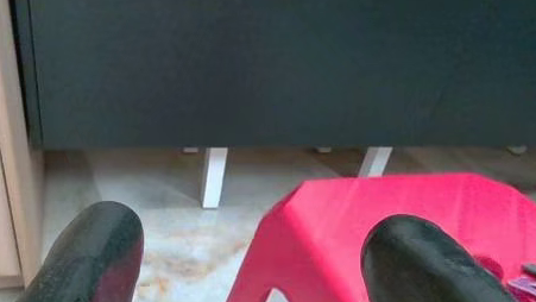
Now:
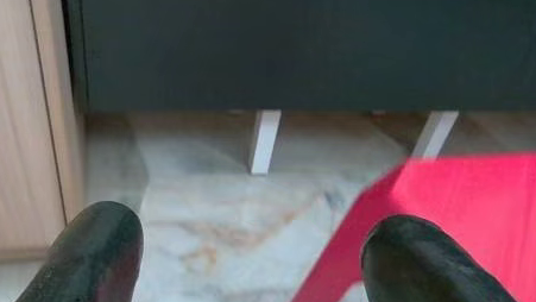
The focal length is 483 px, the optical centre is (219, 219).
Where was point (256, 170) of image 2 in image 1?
[207, 204]
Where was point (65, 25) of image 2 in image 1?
[19, 69]
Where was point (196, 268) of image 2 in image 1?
[147, 296]
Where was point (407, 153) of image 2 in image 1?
hidden
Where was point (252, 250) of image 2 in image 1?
[202, 278]
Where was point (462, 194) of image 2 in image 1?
[351, 207]
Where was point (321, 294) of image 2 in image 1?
out of view
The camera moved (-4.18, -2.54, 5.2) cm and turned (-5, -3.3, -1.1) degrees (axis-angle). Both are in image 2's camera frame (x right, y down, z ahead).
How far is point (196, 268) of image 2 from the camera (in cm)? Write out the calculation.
In image 1: (147, 296)
Lens distortion: small
With the camera's turn undone = (147, 296) rotated by (5, 3.3, 1.1) degrees = (175, 252)
Disparity in x = 175 − 196 = -21 px
Pixels from centre = 175 − 219 = -44 px
Depth = (focal length × move right − pixels from centre × move ahead) ÷ disparity = (483 × (-4.18) − (-44) × 5.2) ÷ (-21) = (-2018.94 − (-228.8)) ÷ (-21) = -1790.14 ÷ (-21) = 85.2 cm
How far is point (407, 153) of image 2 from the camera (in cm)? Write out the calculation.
In image 1: hidden, so can't triangulate
Estimated depth ≈ 121.8 cm
